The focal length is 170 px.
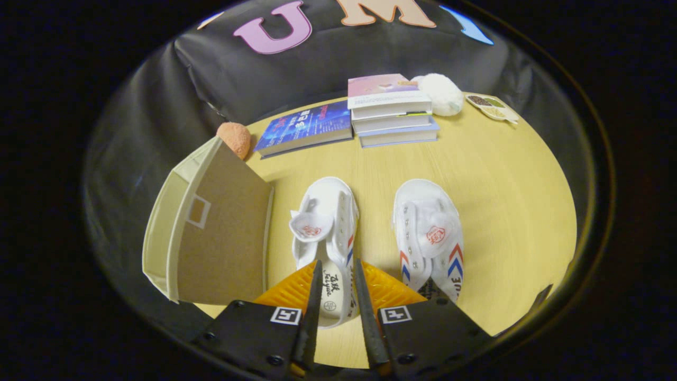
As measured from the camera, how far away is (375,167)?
308 millimetres

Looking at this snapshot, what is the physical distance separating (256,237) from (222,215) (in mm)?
79

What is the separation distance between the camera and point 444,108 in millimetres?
299

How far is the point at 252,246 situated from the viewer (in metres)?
0.24

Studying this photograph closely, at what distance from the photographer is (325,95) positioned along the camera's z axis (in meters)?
0.60

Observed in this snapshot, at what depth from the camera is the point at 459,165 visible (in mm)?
260

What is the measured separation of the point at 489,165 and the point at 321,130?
36.3 cm

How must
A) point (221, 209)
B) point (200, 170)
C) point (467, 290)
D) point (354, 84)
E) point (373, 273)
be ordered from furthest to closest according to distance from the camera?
point (354, 84) > point (221, 209) > point (200, 170) > point (467, 290) > point (373, 273)

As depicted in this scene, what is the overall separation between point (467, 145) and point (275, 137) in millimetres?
456

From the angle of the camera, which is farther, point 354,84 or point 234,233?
point 354,84

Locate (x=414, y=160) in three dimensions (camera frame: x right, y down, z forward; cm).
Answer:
(13.1, -7.7, 29.4)

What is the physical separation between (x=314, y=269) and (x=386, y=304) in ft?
0.21

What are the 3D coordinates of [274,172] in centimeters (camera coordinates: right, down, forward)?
(-15.8, -6.5, 37.4)

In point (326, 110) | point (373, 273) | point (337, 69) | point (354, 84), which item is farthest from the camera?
point (337, 69)

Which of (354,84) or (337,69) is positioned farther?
(337,69)

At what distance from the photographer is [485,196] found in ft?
0.70

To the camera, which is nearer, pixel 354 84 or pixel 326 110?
pixel 354 84

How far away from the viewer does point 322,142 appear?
1.248 ft

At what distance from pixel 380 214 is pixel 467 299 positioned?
19.5cm

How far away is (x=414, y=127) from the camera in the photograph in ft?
0.97

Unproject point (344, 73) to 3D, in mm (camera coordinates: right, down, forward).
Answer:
(4, -539, 497)

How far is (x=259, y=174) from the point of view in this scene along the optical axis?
388 millimetres

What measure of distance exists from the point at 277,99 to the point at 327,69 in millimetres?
265
